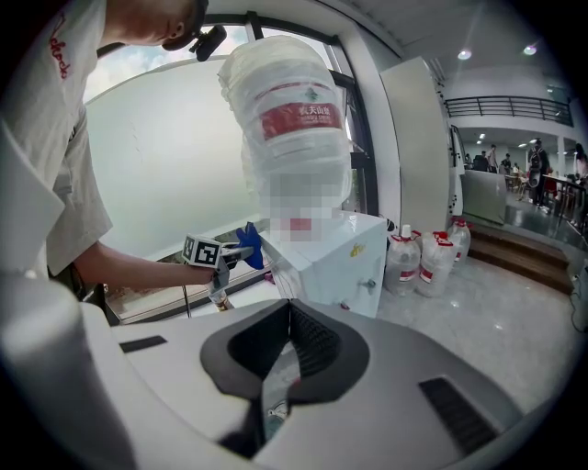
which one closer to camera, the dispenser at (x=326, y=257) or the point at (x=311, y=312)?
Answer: point at (x=311, y=312)
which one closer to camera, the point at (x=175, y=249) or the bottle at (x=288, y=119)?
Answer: bottle at (x=288, y=119)
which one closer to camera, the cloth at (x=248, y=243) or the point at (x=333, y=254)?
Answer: point at (x=333, y=254)
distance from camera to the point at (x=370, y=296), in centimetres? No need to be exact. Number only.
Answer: 40
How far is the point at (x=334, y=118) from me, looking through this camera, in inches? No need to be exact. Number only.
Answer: 9
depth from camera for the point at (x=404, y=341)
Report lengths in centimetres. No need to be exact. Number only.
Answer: 4
